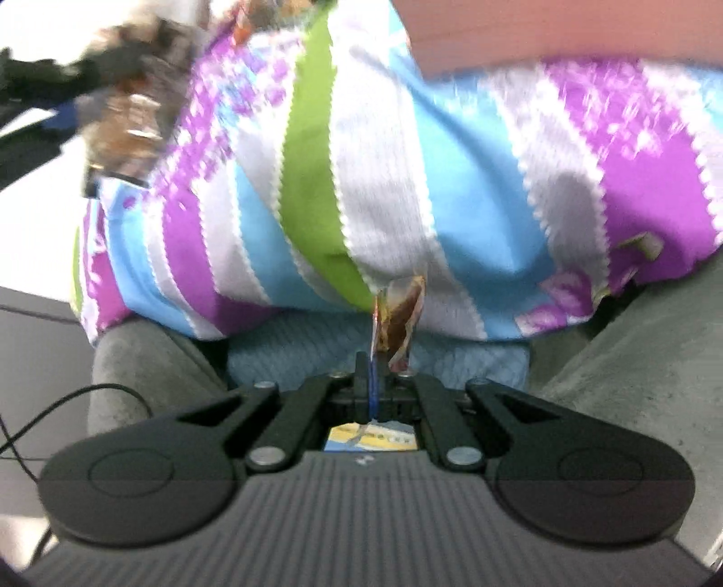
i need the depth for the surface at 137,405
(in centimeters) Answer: 25.9
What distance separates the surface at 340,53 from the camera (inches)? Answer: 9.6
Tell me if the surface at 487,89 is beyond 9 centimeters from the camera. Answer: Yes.
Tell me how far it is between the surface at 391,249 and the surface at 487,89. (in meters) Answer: 0.126
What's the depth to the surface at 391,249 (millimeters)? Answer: 229
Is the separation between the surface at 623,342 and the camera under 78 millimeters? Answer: No.
